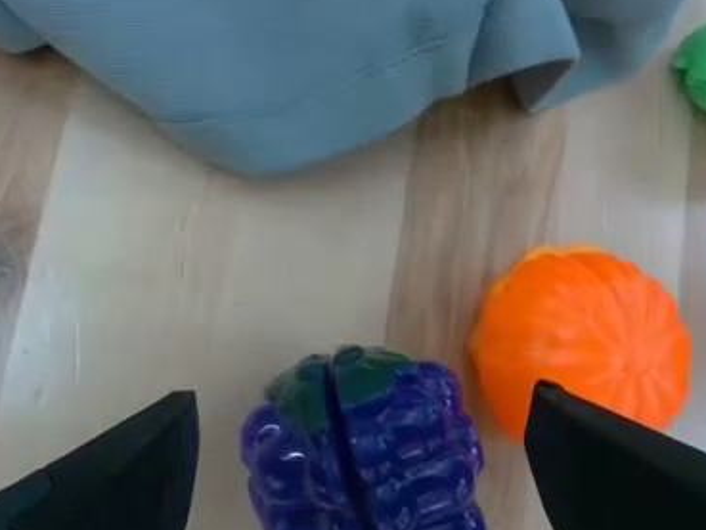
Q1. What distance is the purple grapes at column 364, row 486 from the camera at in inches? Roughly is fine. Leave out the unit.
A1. 4

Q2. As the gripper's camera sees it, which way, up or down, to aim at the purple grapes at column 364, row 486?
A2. down

